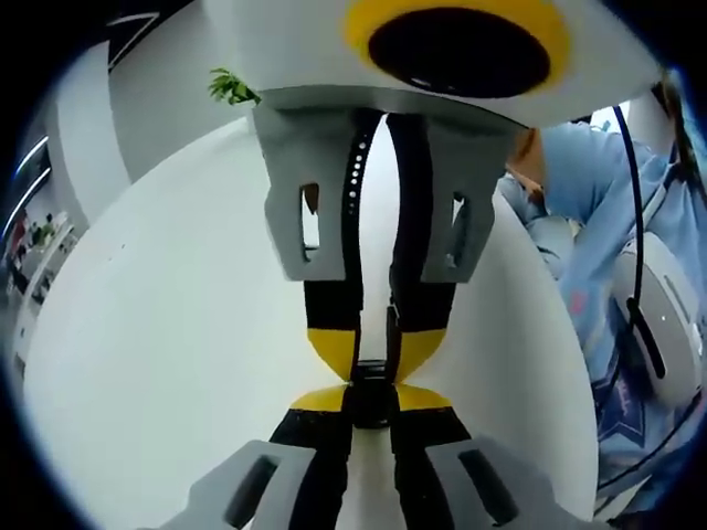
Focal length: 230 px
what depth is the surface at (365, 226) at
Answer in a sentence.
The surface at (365, 226) has a depth from the camera of 22.2 cm.
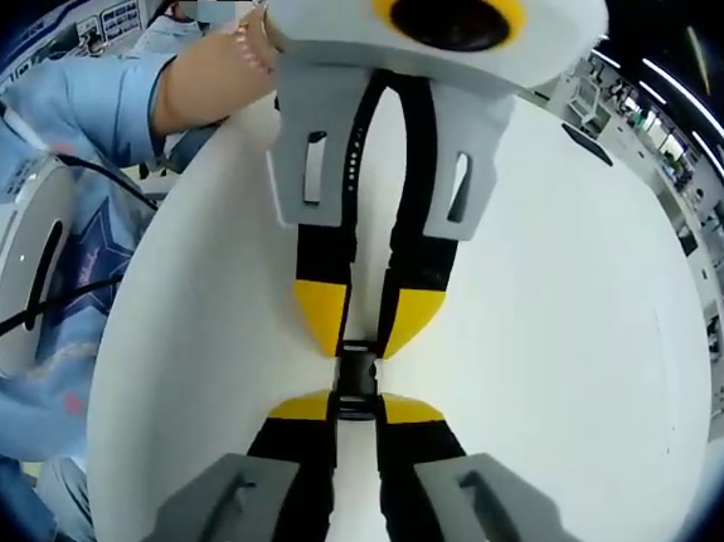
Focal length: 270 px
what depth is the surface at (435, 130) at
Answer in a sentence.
The surface at (435, 130) has a depth from the camera of 7.6 cm.
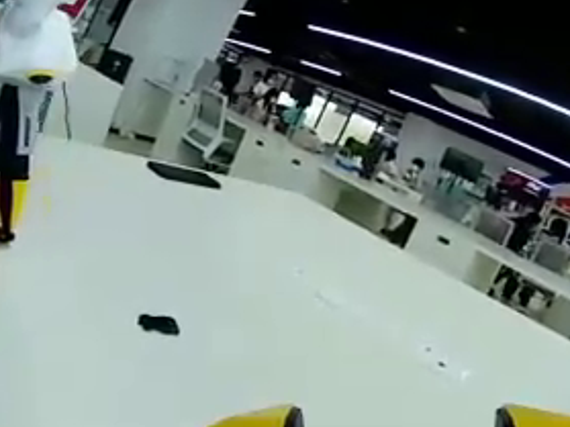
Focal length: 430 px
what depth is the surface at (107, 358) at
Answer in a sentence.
The surface at (107, 358) has a depth from the camera of 25.3 cm.
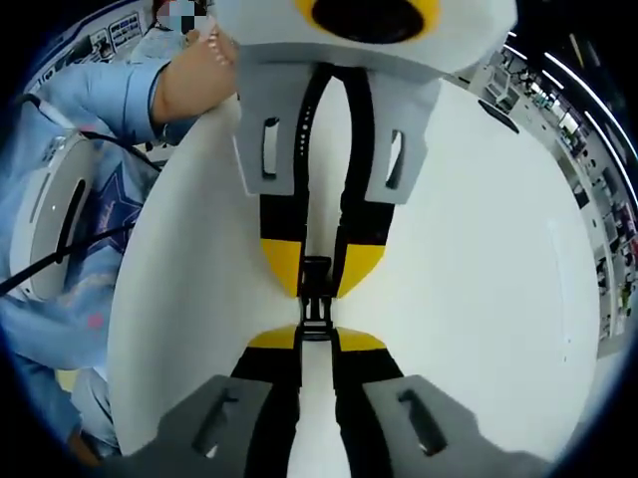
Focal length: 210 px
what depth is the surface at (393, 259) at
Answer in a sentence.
The surface at (393, 259) has a depth from the camera of 14.5 cm.
